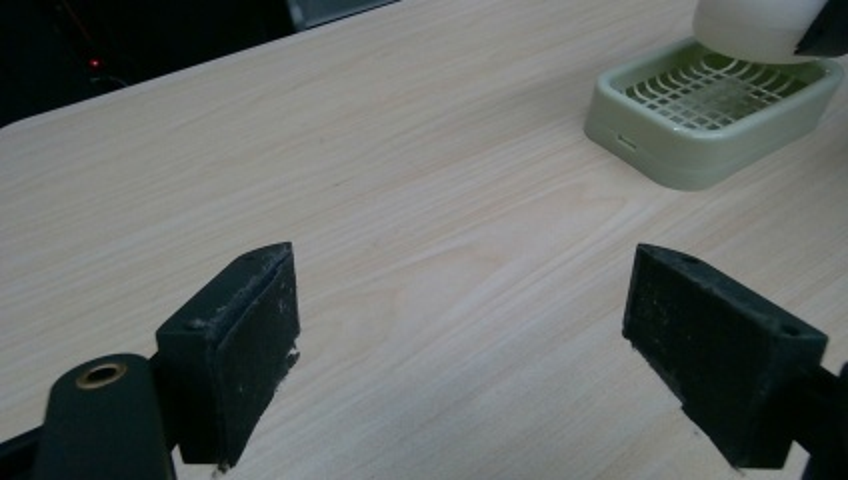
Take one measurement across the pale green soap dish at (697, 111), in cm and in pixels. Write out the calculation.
True size: about 12.4 cm
Opposite edges: (593, 99), (806, 133)
Size in pixels = sqrt((806 - 593)^2 + (133 - 99)^2) = 216 px
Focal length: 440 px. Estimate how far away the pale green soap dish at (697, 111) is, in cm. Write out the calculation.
Depth = focal length * true size / size in pixels = 440 * 12.4 / 216 = 25.3 cm
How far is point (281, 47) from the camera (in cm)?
41.7
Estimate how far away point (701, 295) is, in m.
0.076
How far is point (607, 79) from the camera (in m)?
0.259
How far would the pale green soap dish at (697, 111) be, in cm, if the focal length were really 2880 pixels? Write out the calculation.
Depth = focal length * true size / size in pixels = 2880 * 12.4 / 216 = 165.3 cm
